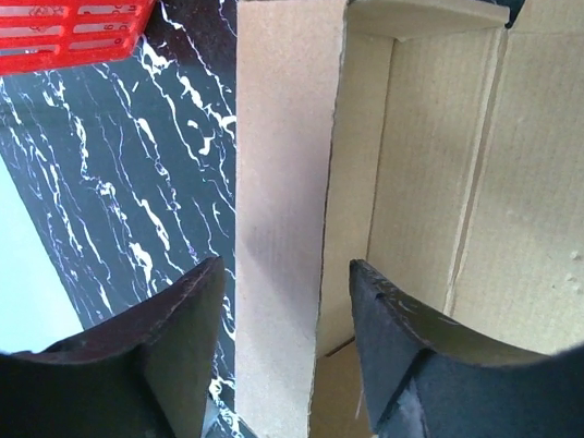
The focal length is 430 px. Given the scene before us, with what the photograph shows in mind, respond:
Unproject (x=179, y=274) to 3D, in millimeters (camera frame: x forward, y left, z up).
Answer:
(373, 99, -48)

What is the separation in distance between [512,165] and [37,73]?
0.49 m

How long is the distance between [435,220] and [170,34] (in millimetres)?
226

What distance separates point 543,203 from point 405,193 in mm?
61

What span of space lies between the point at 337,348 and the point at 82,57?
0.26 meters

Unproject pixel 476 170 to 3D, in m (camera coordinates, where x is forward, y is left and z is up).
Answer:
(0.187, -0.082, 0.022)

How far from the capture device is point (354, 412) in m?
0.20

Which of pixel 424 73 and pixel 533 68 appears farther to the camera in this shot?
pixel 424 73

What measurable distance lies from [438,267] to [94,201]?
14.61 inches

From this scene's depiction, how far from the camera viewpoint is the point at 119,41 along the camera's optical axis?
30.1cm

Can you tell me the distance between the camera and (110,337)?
0.08m

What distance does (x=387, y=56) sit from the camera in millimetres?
198

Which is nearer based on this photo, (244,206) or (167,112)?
(244,206)

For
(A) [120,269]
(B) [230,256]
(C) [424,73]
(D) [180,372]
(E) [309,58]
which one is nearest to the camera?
(D) [180,372]

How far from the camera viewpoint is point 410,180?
0.21m

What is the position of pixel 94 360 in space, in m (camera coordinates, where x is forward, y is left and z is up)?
(0.054, 0.025, -0.018)

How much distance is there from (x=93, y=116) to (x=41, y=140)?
147 mm

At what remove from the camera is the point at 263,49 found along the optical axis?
129 mm

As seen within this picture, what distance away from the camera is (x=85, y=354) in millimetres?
62

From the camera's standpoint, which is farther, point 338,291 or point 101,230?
point 101,230

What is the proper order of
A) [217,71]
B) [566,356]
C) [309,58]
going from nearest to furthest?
[566,356]
[309,58]
[217,71]

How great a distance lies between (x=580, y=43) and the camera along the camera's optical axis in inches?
5.97

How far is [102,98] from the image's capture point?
385 mm
